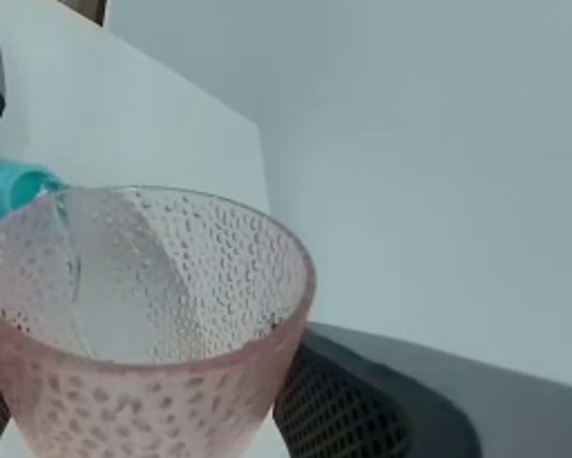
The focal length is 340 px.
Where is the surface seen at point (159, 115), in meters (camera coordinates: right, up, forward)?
(-0.143, 0.134, 0.364)

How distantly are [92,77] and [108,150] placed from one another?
0.276ft

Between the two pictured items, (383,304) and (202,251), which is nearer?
(202,251)

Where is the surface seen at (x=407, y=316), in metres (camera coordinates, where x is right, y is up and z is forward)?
(0.169, -0.119, 0.500)

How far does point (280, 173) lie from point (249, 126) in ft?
0.36

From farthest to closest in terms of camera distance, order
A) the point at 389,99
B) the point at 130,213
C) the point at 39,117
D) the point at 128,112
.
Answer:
1. the point at 389,99
2. the point at 128,112
3. the point at 39,117
4. the point at 130,213

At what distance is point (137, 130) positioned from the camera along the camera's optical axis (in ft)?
1.07

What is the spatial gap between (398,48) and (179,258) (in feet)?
1.98

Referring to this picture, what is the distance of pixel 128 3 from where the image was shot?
1.08 meters

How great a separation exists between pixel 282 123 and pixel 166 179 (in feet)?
1.16

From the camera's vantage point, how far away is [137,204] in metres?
0.09

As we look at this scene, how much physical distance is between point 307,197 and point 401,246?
0.17 m

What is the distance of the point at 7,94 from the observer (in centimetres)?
19.4

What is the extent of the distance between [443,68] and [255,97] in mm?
360

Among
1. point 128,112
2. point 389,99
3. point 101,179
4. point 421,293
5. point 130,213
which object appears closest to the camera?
point 130,213

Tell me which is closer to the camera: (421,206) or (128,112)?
(128,112)

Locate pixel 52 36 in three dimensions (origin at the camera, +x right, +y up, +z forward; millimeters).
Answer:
(-215, 187, 237)

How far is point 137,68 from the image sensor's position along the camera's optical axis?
343 millimetres

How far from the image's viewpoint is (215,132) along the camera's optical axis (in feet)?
1.53

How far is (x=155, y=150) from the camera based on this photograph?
1.142 ft

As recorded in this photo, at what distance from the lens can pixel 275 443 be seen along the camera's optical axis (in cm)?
47.5

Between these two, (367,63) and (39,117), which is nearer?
(39,117)

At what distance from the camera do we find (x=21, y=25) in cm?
20.5
